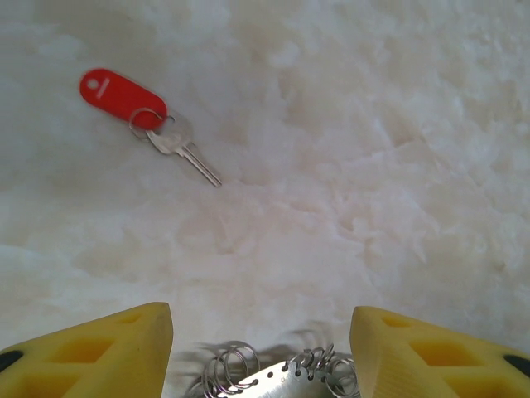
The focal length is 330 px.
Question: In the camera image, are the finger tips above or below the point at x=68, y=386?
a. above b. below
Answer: a

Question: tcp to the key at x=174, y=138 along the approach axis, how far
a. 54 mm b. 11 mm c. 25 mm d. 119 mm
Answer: d

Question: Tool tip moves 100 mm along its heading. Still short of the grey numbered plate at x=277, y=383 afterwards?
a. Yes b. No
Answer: b

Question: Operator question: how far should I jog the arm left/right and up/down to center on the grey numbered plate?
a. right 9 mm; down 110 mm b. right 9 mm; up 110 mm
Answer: a

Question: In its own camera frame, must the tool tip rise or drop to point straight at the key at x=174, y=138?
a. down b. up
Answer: b

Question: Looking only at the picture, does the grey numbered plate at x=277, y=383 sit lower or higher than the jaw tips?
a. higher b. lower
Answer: b

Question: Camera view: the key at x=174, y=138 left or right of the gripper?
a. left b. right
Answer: a

